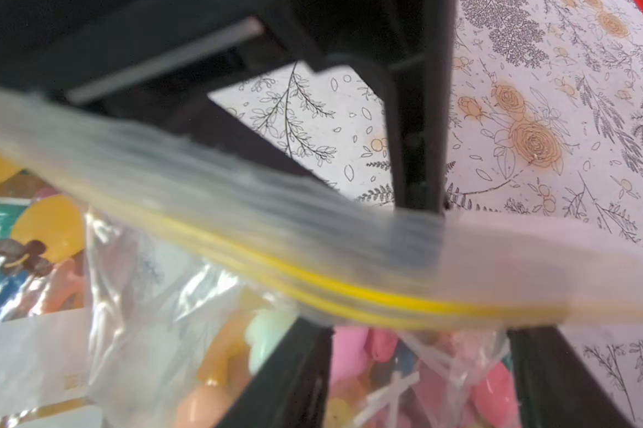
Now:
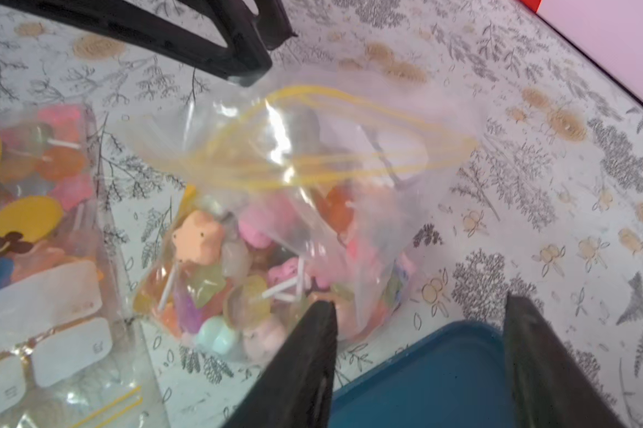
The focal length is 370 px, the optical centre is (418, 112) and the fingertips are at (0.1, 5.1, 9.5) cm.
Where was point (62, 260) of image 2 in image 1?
[75, 299]
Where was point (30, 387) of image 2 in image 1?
out of view
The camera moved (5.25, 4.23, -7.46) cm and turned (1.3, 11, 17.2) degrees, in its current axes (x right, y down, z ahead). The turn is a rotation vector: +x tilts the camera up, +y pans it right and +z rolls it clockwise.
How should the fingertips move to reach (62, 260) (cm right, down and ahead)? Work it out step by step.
In image 1: (75, 299)
Lens distortion: small
With the camera's turn undone = (75, 299) rotated by (-1.3, -11, -17.2) degrees = (4, 480)
Disparity in y = 480 − 260 = 220 px
Pixels from centre = 480 − 112 = 368 px
Depth = (focal length × move down − pixels from centre × move ahead) / disparity = (370 × 4.23 − 368 × (-7.46)) / 220 = (1565.1 − (-2745.28)) / 220 = 4310.38 / 220 = 19.6 cm
Right of the camera ≈ -18.9 cm
Down from the camera ≈ 7.3 cm
Offset = (right, down, depth) − fingertips = (-18.9, 7.3, 19.6) − (0.1, 5.1, 9.5) = (-19.0, 2.2, 10.1) cm
Would the fingertips close on that exact spot? no
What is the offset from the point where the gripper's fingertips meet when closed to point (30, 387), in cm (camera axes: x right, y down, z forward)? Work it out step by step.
In image 1: out of view, so can't triangulate
Depth ≈ 16.4 cm
Right of the camera ≈ -17.2 cm
Down from the camera ≈ 11.4 cm
Offset = (right, down, depth) − fingertips = (-17.2, 11.4, 16.4) − (0.1, 5.1, 9.5) = (-17.3, 6.3, 6.9) cm
Would the fingertips close on that exact spot? no
